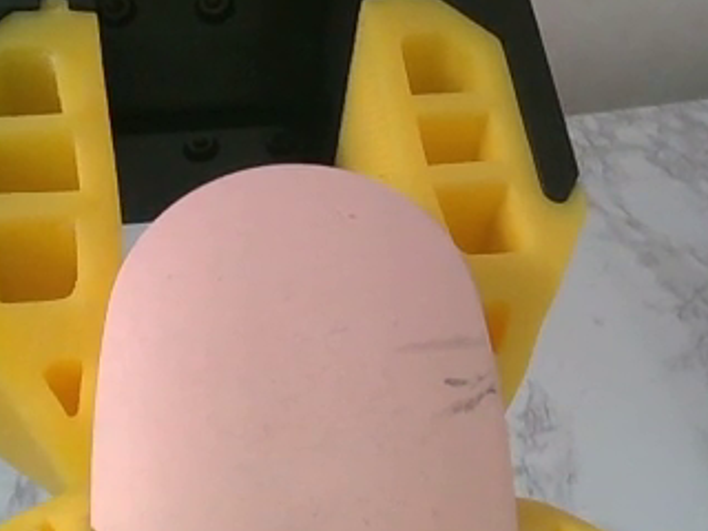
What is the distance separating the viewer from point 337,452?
0.264 ft

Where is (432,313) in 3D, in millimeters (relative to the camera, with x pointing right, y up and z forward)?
(8, -5, 90)

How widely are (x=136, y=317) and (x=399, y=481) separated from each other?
0.030m

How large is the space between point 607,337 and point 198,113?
1.428ft

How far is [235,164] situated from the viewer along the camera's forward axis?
0.526 feet

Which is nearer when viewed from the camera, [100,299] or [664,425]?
[100,299]

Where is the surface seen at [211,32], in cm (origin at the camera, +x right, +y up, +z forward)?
(-2.4, 3.9, 14.4)

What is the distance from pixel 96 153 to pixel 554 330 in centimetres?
47.6

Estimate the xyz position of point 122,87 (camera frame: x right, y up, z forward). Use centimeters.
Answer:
(-4.0, 3.1, 14.8)

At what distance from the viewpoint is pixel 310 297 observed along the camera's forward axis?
0.089 m

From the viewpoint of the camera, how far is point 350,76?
126 mm

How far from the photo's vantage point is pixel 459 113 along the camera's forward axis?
0.117 meters

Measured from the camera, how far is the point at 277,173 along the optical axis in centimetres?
9.7

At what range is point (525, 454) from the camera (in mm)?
482

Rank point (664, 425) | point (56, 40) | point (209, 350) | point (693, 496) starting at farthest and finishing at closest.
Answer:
point (664, 425), point (693, 496), point (56, 40), point (209, 350)

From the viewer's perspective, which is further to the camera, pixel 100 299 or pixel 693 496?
pixel 693 496

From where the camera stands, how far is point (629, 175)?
67.1 centimetres

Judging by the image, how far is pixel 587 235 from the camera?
0.619 m

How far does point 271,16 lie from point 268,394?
0.083 metres

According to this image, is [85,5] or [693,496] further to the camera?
[693,496]

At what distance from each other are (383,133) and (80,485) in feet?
0.189

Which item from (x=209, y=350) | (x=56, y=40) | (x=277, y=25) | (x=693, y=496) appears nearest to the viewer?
(x=209, y=350)
